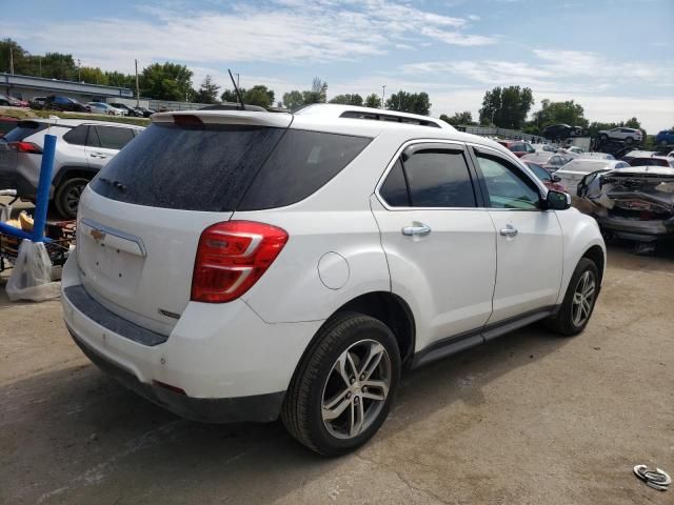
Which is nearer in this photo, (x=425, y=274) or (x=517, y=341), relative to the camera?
(x=425, y=274)

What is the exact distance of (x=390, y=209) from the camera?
287 cm

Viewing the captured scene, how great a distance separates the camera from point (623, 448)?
307 cm

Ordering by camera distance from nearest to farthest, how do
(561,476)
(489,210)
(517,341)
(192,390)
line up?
(192,390) → (561,476) → (489,210) → (517,341)

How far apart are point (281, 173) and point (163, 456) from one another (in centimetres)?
159

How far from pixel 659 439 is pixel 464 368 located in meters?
1.31

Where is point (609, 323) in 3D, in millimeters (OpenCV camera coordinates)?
(2679, 700, 5352)

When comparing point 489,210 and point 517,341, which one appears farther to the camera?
point 517,341

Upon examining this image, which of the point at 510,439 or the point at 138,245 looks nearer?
the point at 138,245

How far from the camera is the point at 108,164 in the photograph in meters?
3.13

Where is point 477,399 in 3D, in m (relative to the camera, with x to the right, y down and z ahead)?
(0.93, 0.97, 3.59)

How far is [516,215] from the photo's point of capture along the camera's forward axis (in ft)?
12.4

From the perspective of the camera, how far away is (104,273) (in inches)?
108

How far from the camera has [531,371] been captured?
408 centimetres

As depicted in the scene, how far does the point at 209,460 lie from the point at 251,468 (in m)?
0.24

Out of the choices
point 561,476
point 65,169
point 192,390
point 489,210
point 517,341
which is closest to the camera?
point 192,390

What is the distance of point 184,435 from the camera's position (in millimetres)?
3021

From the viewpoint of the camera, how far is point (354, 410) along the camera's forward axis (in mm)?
2828

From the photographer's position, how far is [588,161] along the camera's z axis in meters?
15.1

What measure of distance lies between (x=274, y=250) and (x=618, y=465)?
2.19m

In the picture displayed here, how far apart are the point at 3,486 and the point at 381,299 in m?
2.01

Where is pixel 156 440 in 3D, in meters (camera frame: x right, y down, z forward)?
(-0.98, 1.02, 2.95)

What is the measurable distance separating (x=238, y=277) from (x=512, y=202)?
2.33 metres
